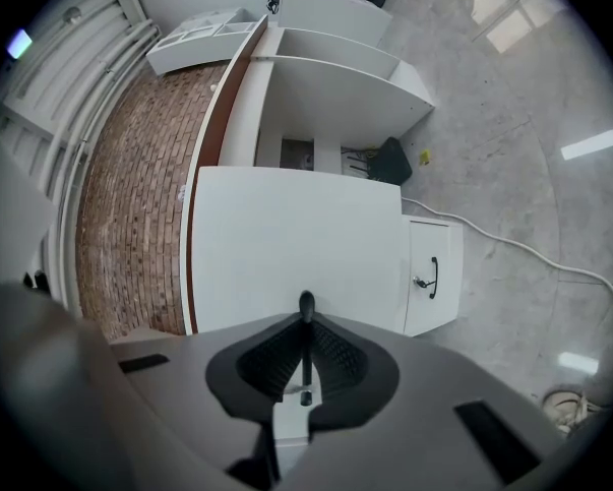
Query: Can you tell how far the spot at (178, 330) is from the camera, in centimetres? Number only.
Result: 71.9
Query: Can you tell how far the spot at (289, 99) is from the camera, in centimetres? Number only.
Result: 46.5
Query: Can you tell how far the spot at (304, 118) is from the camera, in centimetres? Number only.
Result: 57.8
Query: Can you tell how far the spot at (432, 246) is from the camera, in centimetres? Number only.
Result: 34.7
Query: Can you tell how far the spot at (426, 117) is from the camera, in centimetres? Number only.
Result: 44.1
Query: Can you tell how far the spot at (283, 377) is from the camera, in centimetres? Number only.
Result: 8.0
